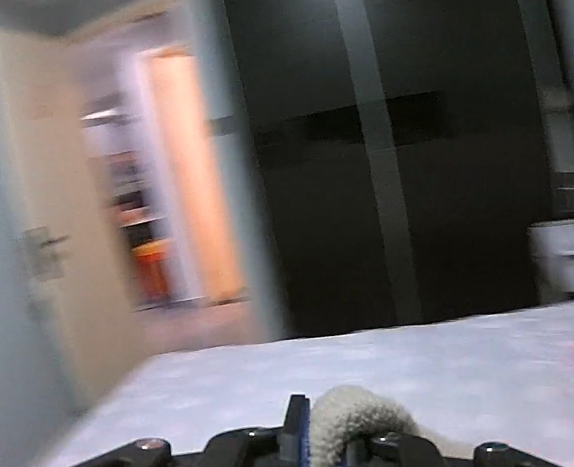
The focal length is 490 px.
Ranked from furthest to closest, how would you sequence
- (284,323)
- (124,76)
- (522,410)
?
1. (124,76)
2. (284,323)
3. (522,410)

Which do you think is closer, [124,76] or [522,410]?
[522,410]

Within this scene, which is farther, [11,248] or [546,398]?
[11,248]

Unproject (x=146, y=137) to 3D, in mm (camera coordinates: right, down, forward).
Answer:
(-1025, -710, 3438)

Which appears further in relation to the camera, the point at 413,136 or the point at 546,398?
the point at 413,136

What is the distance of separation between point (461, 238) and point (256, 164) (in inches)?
42.27

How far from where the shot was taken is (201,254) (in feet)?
11.74

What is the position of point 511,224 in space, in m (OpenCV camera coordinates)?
(1.071, -0.062, 2.181)

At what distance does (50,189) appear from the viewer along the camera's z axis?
2.15 metres

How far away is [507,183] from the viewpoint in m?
2.15

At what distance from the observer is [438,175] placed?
2.23 meters

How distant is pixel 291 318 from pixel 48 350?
49.37 inches

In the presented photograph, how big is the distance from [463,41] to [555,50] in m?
0.46

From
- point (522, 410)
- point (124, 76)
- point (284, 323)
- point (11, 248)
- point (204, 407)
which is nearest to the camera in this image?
point (522, 410)

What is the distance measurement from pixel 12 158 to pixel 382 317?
1955mm

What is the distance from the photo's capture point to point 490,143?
2.14m

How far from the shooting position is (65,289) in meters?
2.12

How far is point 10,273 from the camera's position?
1.90 m

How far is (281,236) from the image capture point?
2.49 meters

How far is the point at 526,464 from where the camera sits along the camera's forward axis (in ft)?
0.23

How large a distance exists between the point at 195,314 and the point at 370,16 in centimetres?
232.6

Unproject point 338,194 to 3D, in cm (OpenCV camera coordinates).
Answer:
(24.8, -19.3, 238.0)

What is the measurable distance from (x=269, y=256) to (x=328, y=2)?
131.3 cm
